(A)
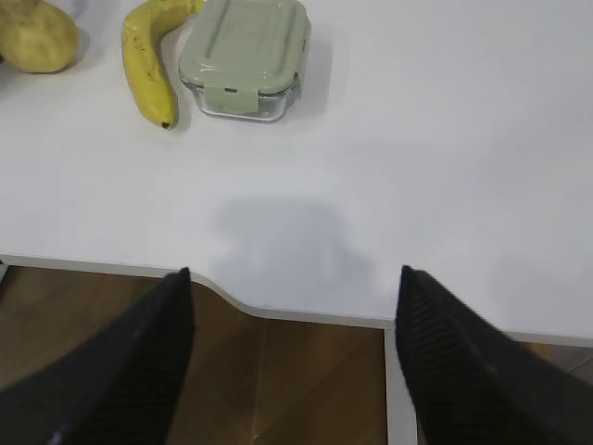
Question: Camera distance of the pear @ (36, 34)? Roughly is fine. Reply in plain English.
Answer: Measured from the camera, the pear @ (36, 34) is 0.42 metres away.

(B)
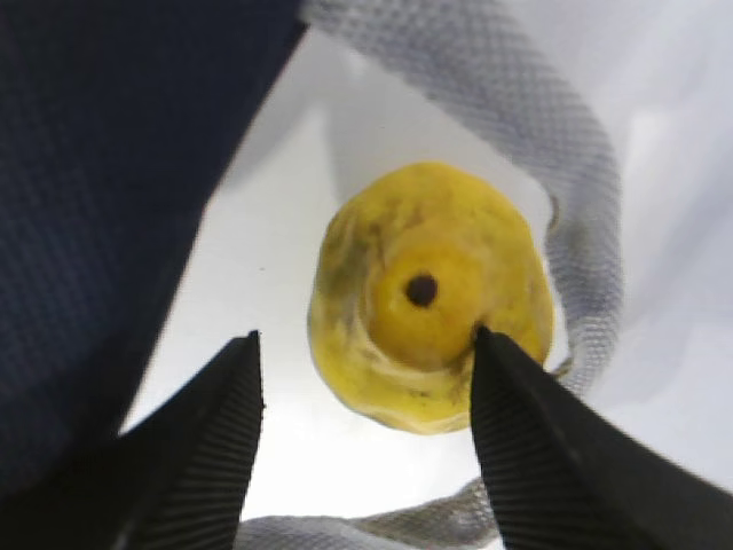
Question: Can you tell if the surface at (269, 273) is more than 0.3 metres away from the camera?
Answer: No.

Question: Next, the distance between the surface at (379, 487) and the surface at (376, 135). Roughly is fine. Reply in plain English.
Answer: The real-world distance between the surface at (379, 487) and the surface at (376, 135) is approximately 0.13 metres.

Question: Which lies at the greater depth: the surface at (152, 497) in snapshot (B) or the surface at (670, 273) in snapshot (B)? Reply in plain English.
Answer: Comparing the surface at (152, 497) in snapshot (B) with the surface at (670, 273) in snapshot (B), the object at greater depth is the surface at (670, 273) in snapshot (B).

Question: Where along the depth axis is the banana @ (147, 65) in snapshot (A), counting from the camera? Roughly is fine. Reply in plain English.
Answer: The banana @ (147, 65) in snapshot (A) is at a depth of 0.43 metres.

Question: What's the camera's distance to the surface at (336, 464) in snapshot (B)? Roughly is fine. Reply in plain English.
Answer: The camera sees the surface at (336, 464) in snapshot (B) at a depth of 0.21 metres.

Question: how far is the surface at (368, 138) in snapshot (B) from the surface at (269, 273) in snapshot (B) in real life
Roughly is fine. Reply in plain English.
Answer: A straight line from the surface at (269, 273) in snapshot (B) to the surface at (368, 138) in snapshot (B) would be 0.06 metres long.

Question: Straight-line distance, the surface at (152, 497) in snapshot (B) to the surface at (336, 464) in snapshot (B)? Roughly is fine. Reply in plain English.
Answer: Measured point to point, the surface at (152, 497) in snapshot (B) and the surface at (336, 464) in snapshot (B) are 0.15 metres apart.

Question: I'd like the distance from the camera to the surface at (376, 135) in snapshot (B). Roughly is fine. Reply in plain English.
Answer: The distance from the camera to the surface at (376, 135) in snapshot (B) is 0.18 metres.

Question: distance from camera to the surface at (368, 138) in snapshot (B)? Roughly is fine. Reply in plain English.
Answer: The z-distance from the camera to the surface at (368, 138) in snapshot (B) is 0.18 metres.

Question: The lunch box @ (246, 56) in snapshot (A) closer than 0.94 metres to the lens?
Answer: Yes.

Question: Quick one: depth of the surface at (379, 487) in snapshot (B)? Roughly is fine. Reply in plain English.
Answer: The camera's distance to the surface at (379, 487) in snapshot (B) comes out to 0.21 metres.

